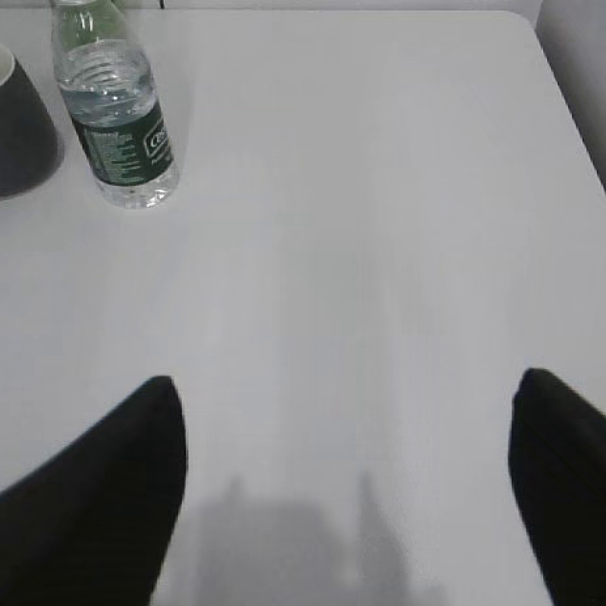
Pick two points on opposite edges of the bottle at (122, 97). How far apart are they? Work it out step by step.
Actual size ≈ 5.5 cm
Edge pixels: (70, 113), (155, 87)
Size in the image = √((155 - 70)² + (113 - 87)²) = 89 px
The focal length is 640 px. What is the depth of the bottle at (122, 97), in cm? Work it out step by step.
Depth = focal length · actual size / size in the image = 640 · 5.5 / 89 = 39.6 cm
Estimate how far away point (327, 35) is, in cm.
63.7
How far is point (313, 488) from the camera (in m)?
0.339
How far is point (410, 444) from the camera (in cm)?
35.7
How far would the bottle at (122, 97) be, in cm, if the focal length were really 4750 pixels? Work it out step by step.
Depth = focal length · actual size / size in the image = 4750 · 5.5 / 89 = 293.5 cm
